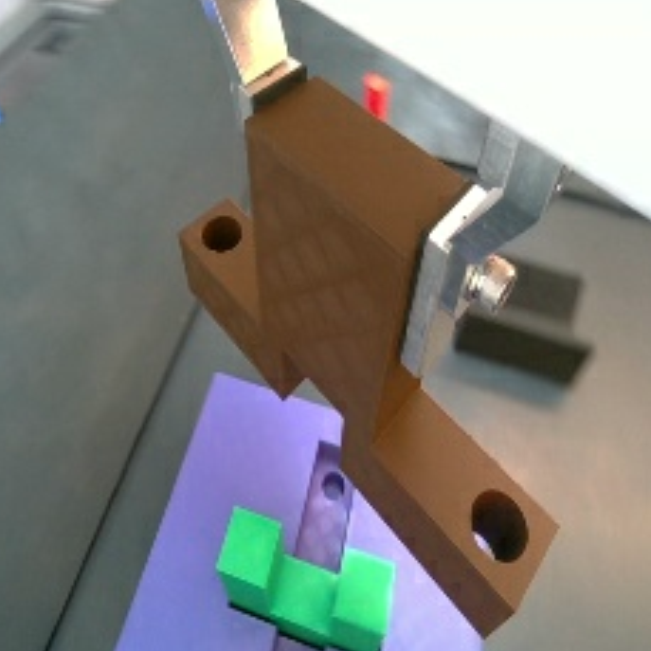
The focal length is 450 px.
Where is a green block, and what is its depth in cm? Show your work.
Location: (362, 604)
Edges: (337, 599), (390, 610)
Size in pixels = sqrt((390 - 337)^2 + (610 - 599)^2) = 54 px
Real size ≈ 3.0 cm
Distance from the camera = focal length * real size / size in pixels = 450 * 3.0 / 54 = 25.0 cm
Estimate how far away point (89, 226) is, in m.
0.401
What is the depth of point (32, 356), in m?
0.350
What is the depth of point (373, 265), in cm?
12.2
